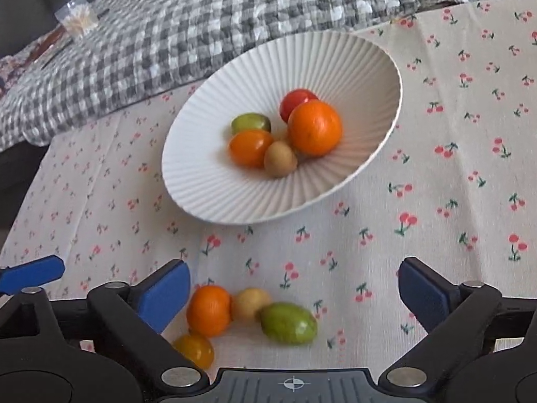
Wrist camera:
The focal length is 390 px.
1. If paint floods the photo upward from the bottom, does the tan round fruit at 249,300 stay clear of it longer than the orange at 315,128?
no
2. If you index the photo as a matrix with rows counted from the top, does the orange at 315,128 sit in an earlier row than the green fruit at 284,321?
yes
